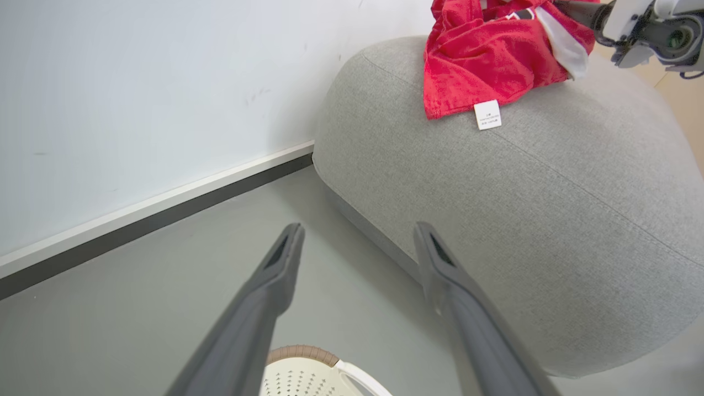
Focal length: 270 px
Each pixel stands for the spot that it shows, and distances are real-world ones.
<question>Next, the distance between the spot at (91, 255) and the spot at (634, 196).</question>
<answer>Approximately 72.8cm.</answer>
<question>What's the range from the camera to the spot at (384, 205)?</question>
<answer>Approximately 42.3cm.</answer>
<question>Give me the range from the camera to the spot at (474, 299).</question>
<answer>Approximately 6.8cm.</answer>
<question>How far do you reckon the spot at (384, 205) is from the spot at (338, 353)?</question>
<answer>Approximately 24.0cm.</answer>
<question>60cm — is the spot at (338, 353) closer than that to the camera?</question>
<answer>Yep.</answer>
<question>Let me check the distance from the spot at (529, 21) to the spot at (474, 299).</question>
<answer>Approximately 37.2cm.</answer>
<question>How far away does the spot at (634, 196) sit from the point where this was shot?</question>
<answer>Approximately 26.5cm.</answer>
